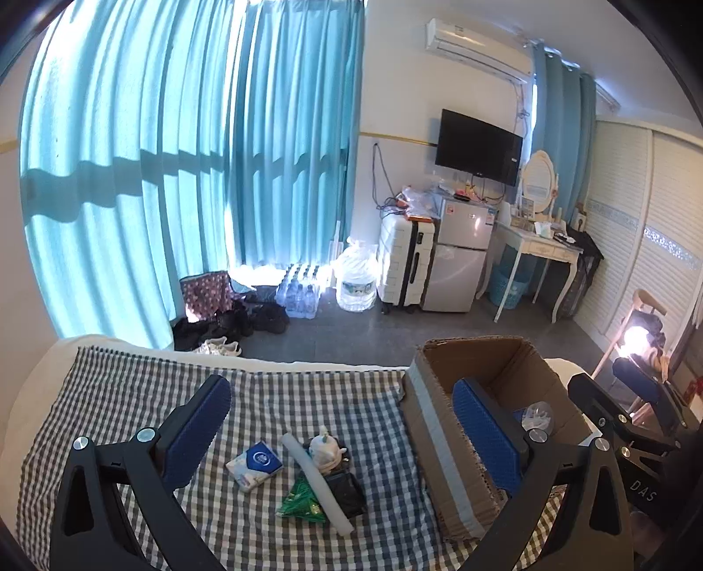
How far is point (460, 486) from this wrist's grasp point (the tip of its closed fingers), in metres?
0.242

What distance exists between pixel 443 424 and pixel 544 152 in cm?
234.6

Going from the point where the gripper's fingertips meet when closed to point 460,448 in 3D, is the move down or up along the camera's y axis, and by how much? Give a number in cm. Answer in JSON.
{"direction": "down", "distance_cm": 12.8}

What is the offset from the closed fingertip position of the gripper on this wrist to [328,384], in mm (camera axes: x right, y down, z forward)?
(-21, 116, 345)

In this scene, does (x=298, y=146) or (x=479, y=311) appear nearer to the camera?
(x=298, y=146)

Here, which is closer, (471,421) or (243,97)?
(471,421)

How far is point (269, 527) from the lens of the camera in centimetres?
26.1

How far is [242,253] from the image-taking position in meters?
2.072

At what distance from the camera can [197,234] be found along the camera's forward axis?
152.1 cm

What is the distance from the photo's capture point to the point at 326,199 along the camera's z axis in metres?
1.910

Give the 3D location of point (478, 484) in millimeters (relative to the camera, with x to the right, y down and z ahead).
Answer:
(142, 188, 205)

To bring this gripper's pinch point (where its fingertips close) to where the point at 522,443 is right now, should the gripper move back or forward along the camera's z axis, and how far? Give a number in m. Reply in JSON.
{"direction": "back", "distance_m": 0.071}

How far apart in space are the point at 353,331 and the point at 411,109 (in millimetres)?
1585

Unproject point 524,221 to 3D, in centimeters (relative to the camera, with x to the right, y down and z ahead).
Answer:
(138.1, -60.4, 163.0)

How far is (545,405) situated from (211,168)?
1.955 meters

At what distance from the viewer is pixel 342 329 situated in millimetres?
1648

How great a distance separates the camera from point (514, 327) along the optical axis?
176.6 centimetres

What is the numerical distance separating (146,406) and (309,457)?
1.054 ft

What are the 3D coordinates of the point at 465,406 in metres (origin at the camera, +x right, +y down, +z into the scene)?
(0.049, 0.041, 0.092)

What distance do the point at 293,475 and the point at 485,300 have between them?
2.181m

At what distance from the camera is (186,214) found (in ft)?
4.448

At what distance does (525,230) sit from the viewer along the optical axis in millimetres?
1603

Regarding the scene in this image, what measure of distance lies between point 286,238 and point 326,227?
322 mm

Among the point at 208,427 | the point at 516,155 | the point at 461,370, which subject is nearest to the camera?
the point at 208,427

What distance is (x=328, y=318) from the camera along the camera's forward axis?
173.8 cm

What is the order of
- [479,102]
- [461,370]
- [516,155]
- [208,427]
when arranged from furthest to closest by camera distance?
[516,155]
[479,102]
[461,370]
[208,427]

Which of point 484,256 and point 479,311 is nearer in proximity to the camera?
point 484,256
